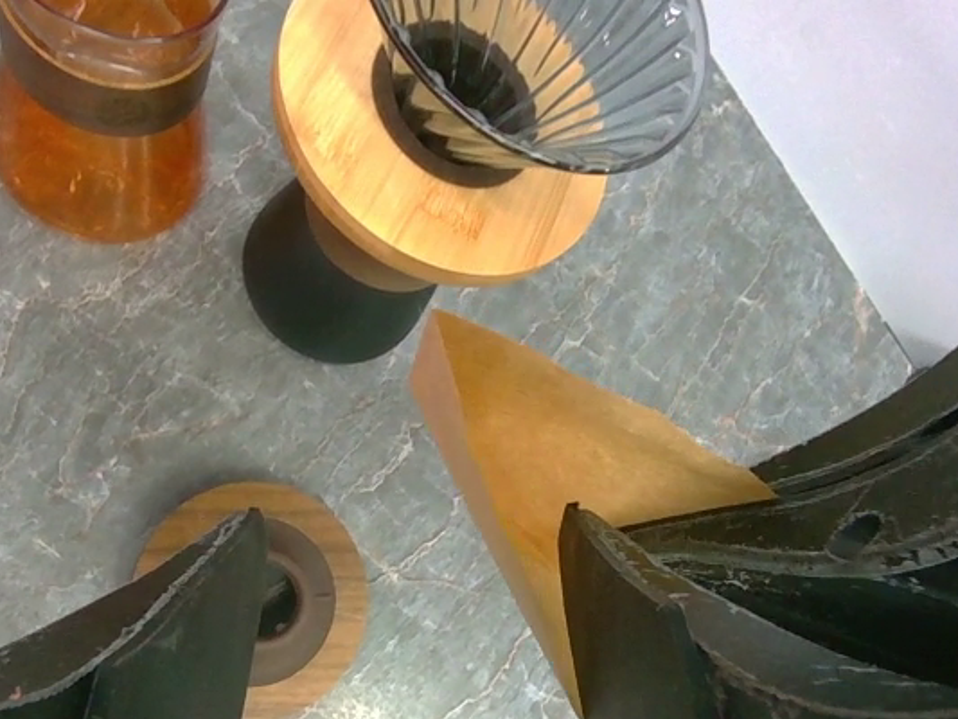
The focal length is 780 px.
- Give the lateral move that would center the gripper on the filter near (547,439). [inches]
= right by 1.0
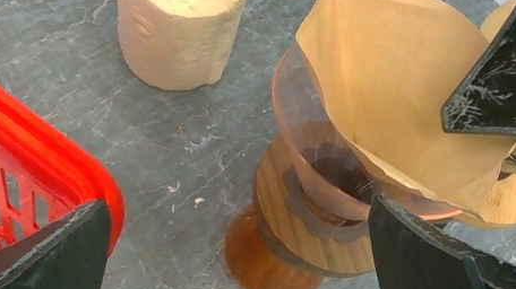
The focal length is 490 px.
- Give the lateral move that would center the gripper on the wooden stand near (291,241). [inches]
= right by 1.1
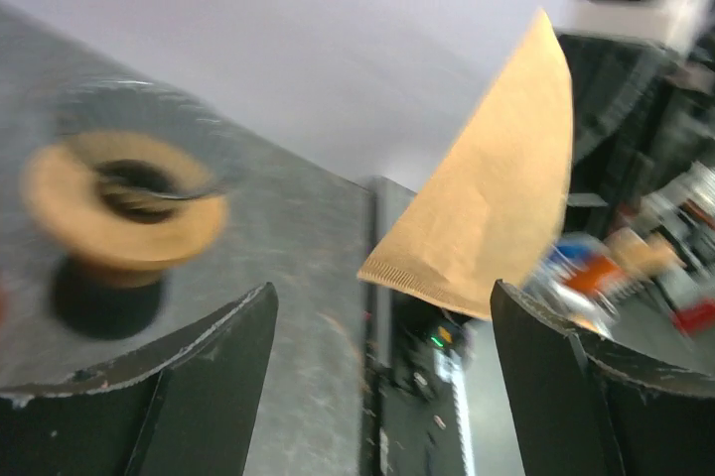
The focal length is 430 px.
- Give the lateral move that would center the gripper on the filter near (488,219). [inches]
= right by 1.7
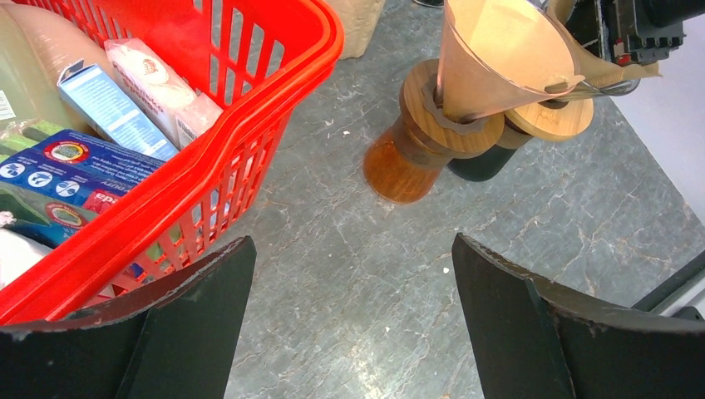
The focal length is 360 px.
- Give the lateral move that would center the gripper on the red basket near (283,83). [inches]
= left by 1.2
